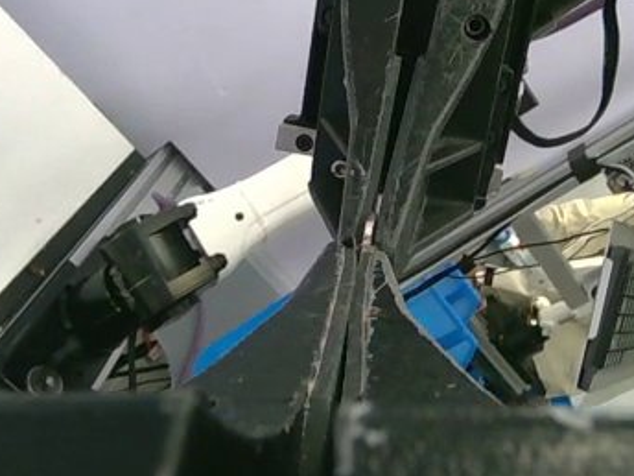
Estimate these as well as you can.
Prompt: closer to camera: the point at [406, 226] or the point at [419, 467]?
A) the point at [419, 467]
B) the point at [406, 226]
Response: A

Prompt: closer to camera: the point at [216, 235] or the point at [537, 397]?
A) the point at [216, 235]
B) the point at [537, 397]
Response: A

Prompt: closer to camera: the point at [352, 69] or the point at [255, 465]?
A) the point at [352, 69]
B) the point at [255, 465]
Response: B

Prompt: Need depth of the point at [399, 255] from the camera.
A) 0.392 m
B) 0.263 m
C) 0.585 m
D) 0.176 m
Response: D

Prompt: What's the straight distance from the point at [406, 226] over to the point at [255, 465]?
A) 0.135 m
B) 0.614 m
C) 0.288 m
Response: A

